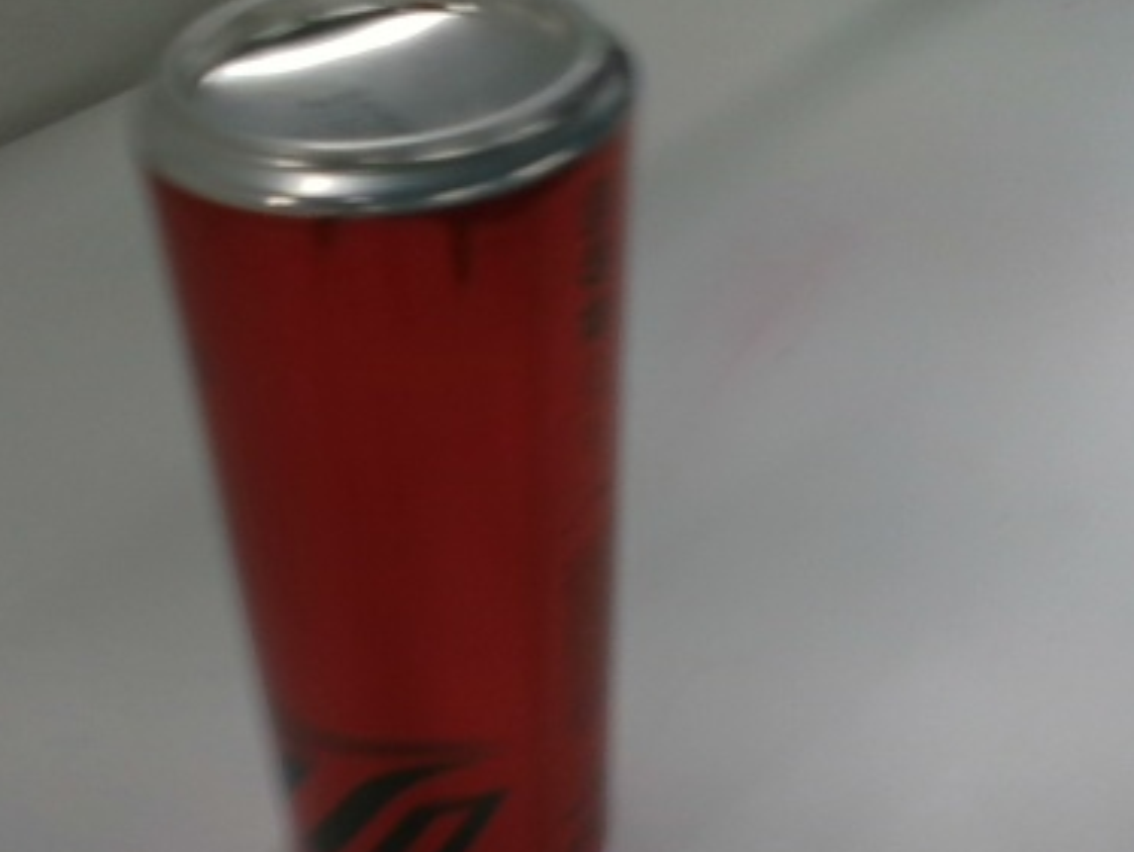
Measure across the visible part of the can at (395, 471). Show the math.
True span: about 4.8 cm
Opposite edges: (216, 471), (613, 471)
Span in the image = 613 - 216 = 397 px
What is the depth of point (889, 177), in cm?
34.8
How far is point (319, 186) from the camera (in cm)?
12.5
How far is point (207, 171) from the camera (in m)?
0.130
